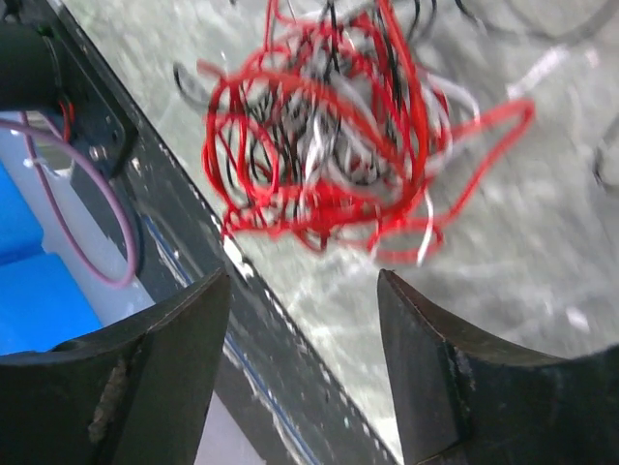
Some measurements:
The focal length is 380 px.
Question: What's the depth of the spot at pixel 456,235 in this frame?
Answer: 16.8 cm

Question: Can you tell how far the spot at pixel 470,288 is from the camera?
Answer: 17.1 cm

Question: What's the distance between the spot at pixel 479,99 and the spot at pixel 326,76?
Answer: 6.1 cm

Question: Tell me the distance from the viewpoint to the spot at pixel 482,301.
Answer: 16.9 cm

Question: Tell me the distance from the viewpoint to the spot at pixel 561,22.
Answer: 12.8 cm

Question: 7 cm — is the spot at pixel 326,76 closer than that to the camera?
Answer: no

Question: Could you estimate how far the spot at pixel 479,99 is from the camera?
Answer: 14.8 cm

Question: The spot at pixel 563,263 — depth?
Answer: 14.7 cm

